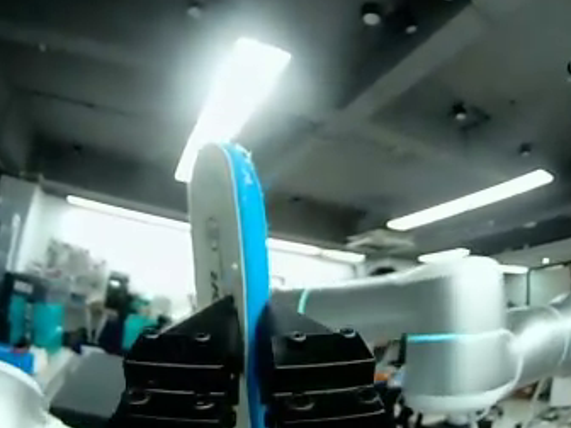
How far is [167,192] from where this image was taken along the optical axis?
4279 mm

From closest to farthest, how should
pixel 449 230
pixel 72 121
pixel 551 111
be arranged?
pixel 551 111 < pixel 72 121 < pixel 449 230

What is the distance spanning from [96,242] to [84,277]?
51.3 centimetres

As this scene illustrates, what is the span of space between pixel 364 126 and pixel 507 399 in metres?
3.76

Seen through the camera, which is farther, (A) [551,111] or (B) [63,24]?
(A) [551,111]

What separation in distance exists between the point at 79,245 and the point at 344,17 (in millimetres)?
4147

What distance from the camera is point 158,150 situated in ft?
12.11

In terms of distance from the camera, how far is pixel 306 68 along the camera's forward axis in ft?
7.92

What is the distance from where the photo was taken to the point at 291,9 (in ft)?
6.29

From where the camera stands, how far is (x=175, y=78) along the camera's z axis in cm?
252.5

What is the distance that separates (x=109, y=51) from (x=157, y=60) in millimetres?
391

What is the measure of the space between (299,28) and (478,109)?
5.203ft

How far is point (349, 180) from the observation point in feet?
12.52

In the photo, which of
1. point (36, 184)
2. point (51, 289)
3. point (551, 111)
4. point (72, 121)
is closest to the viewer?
point (51, 289)

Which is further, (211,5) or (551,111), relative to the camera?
(551,111)

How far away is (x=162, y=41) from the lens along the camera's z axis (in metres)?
2.23

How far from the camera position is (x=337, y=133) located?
271.5cm

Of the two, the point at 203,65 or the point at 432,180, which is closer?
the point at 203,65

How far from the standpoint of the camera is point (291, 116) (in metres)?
2.97

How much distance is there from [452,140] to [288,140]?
1.51 meters

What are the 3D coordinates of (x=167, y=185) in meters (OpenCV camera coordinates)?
(-1.468, -0.335, 4.310)

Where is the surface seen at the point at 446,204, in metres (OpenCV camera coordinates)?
(1.615, -0.059, 3.362)

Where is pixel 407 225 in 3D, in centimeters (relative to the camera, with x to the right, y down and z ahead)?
(141.5, 15.1, 403.0)
